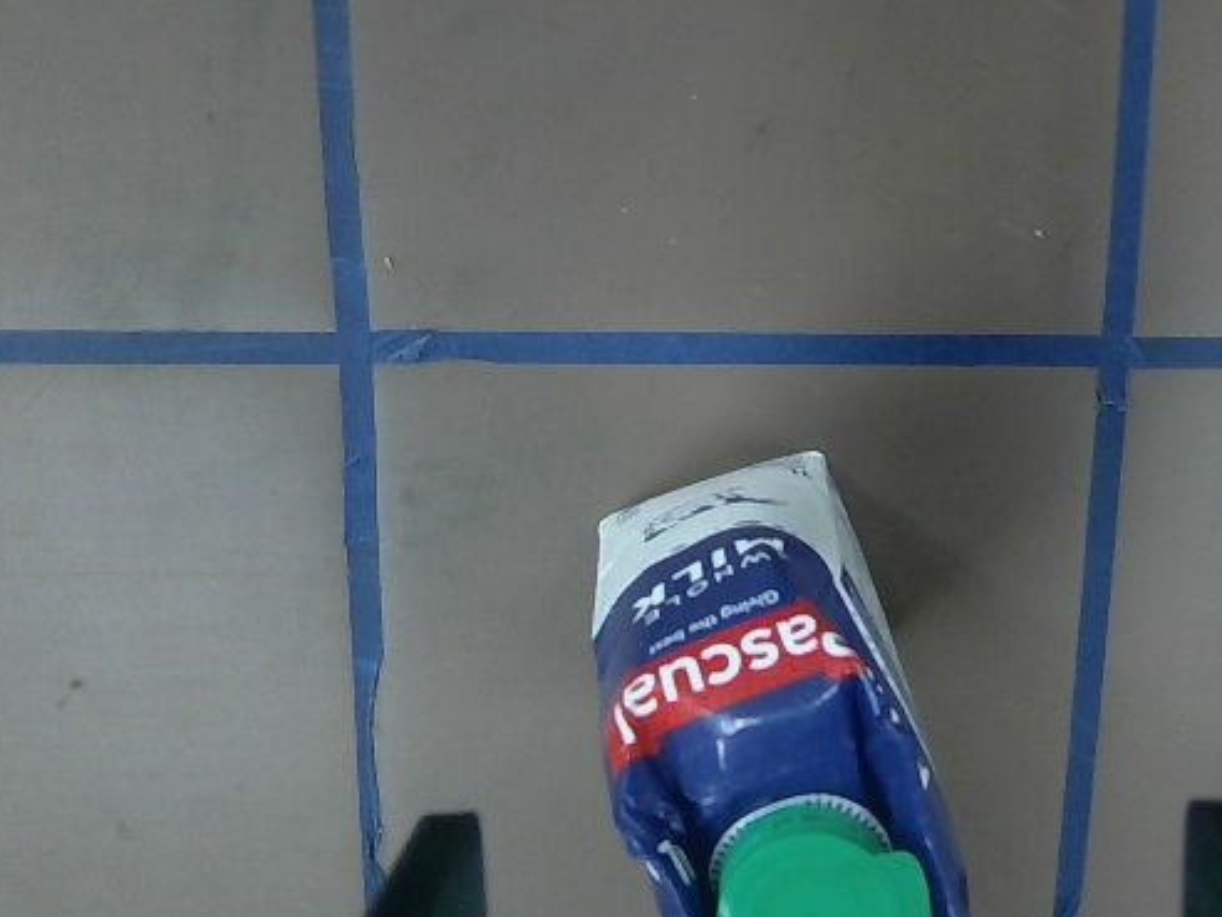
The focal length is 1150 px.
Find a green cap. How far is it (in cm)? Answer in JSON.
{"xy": [811, 913], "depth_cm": 18.7}
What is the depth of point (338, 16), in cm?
33.2
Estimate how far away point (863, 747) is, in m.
0.198
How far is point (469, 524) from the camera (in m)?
0.366
